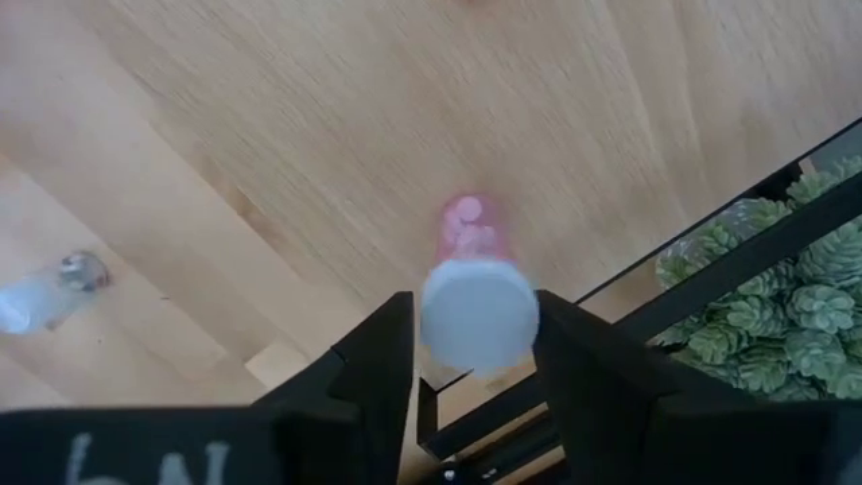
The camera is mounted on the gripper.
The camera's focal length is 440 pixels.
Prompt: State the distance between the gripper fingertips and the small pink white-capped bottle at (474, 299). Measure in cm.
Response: approx 1.6 cm

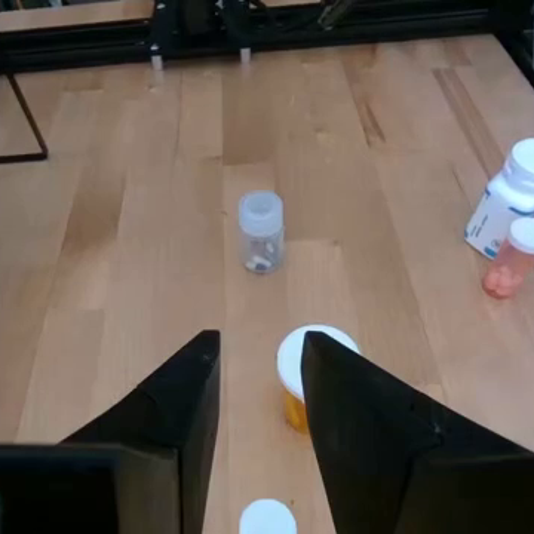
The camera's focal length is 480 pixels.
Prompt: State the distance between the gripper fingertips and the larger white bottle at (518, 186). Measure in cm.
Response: approx 29.8 cm

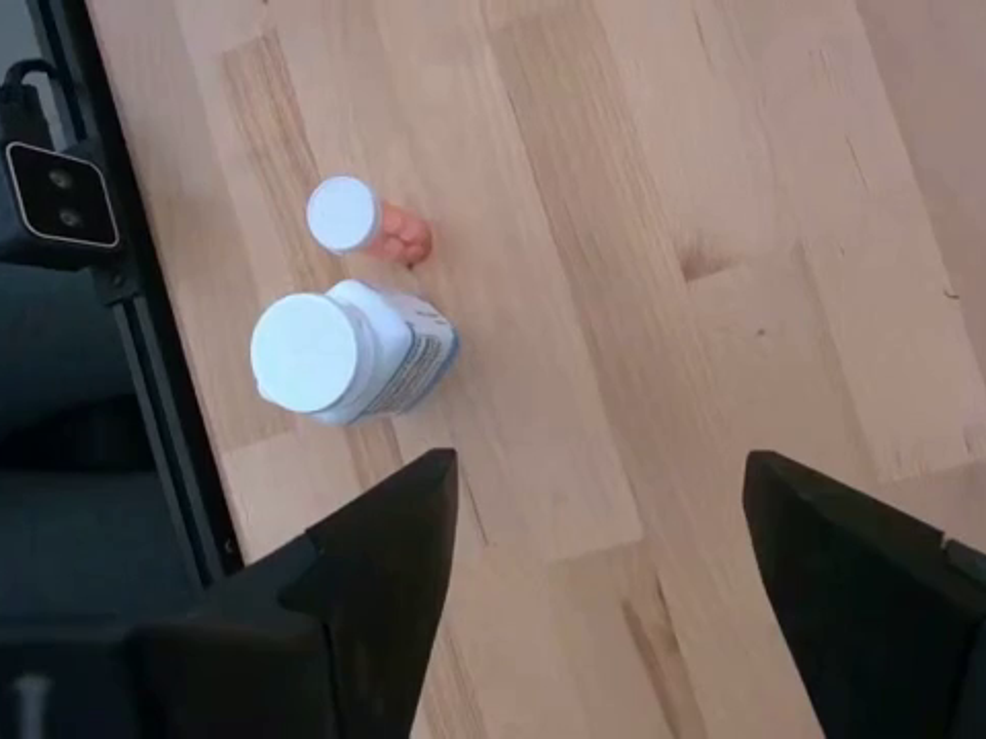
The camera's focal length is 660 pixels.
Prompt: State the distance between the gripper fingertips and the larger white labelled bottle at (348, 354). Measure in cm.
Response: approx 12.9 cm

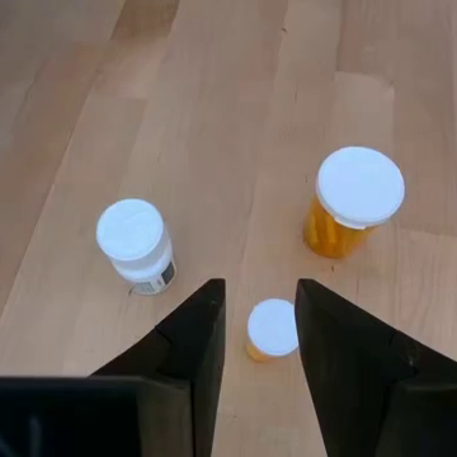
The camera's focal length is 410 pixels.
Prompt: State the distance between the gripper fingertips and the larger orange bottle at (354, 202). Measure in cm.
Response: approx 12.4 cm

